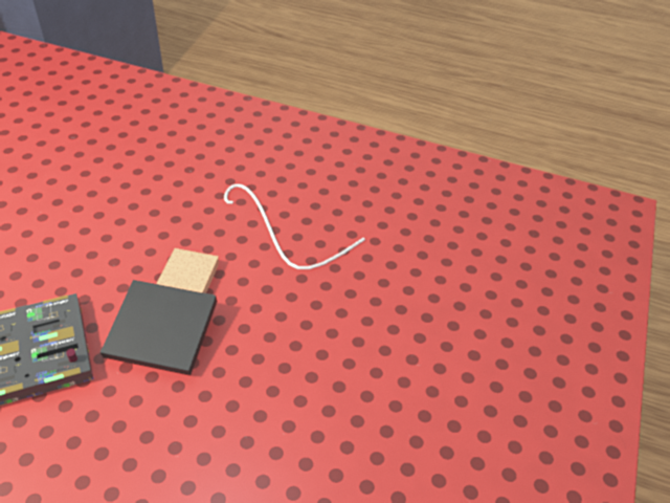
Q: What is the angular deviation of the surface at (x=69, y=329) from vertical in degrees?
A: about 90°
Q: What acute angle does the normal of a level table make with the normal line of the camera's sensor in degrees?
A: about 43°
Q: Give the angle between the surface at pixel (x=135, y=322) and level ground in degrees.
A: about 9°
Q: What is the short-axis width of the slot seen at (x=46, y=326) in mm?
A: about 14 mm
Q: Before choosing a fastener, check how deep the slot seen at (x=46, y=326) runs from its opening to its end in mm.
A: about 6 mm
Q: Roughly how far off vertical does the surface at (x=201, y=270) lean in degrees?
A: about 90°
